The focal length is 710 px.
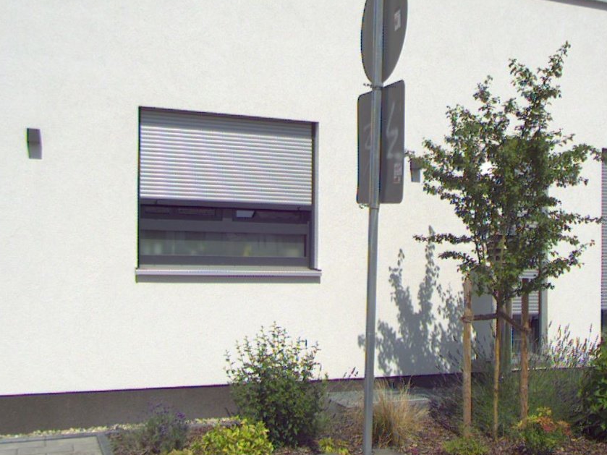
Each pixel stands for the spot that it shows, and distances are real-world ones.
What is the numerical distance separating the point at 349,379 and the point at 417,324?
2.94 feet

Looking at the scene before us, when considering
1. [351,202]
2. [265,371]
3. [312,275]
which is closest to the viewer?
[351,202]

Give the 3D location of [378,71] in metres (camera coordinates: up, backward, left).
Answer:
(0.76, -3.69, -0.39)

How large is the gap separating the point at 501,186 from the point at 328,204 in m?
1.83

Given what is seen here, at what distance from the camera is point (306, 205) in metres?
6.85

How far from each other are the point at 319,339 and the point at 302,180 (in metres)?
1.48

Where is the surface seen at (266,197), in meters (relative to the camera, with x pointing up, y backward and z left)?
(0.28, -6.77, 0.34)

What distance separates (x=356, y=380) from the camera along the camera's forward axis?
6385 millimetres

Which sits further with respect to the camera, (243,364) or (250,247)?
(250,247)

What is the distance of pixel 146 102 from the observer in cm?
632

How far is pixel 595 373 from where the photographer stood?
591 cm

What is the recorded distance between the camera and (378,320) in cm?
700

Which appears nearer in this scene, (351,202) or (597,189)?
(351,202)

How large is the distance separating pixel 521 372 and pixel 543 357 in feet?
1.92

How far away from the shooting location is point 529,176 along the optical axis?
581cm

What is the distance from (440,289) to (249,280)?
203cm

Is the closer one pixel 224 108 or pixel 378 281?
pixel 224 108

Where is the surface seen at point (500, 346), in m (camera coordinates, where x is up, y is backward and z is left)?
(-1.08, -6.69, -1.87)

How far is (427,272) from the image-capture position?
23.8ft

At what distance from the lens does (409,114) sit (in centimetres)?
721

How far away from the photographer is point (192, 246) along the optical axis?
21.8 feet

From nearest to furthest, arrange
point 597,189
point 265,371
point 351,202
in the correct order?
point 351,202 → point 265,371 → point 597,189

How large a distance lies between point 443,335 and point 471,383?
0.64 m
